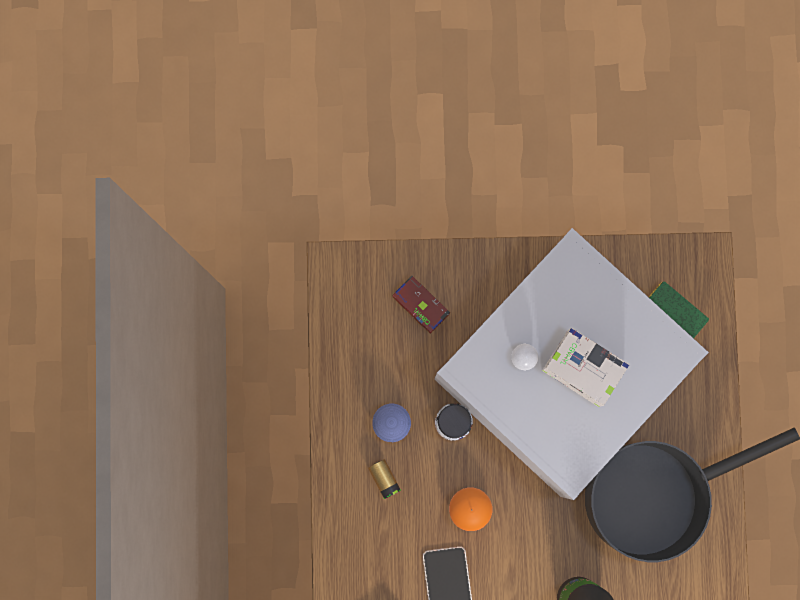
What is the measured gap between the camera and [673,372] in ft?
7.865

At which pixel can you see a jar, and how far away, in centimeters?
(453,421), 249.1 centimeters

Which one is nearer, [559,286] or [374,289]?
[559,286]

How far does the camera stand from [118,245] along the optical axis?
2.099 meters

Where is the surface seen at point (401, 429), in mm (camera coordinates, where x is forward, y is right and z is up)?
(2526, 3, -221)

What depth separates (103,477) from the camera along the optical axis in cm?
200.4

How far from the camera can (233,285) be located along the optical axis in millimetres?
3393

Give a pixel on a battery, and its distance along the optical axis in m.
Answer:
(384, 479), 2.543 m

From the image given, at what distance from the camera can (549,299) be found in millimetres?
2410

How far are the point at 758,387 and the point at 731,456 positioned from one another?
0.943 metres

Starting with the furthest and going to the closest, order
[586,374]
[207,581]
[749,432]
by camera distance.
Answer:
[749,432] > [207,581] > [586,374]

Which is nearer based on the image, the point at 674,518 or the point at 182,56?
the point at 674,518

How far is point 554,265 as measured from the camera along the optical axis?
241.6 cm

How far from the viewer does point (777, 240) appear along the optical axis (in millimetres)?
3403

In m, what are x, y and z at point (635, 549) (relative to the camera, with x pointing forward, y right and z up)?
(2.559, 0.407, -0.431)

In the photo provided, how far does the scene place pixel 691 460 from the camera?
247.3cm

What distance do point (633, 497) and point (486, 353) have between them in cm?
40.4

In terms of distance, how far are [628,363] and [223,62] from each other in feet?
4.800

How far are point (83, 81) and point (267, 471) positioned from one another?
1.001 m
